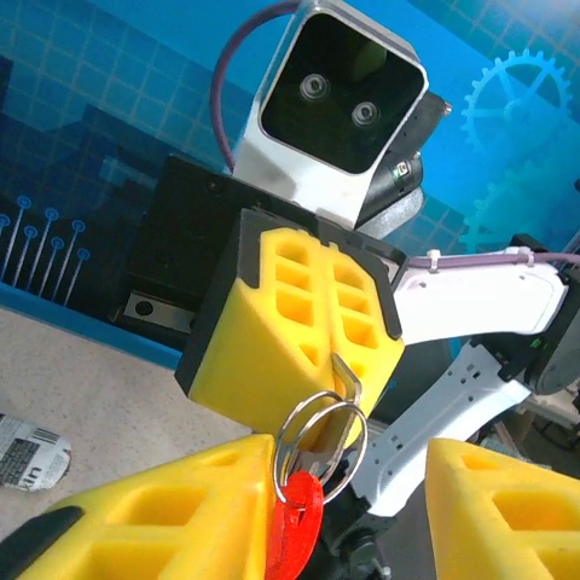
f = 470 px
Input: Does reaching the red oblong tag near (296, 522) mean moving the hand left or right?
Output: left
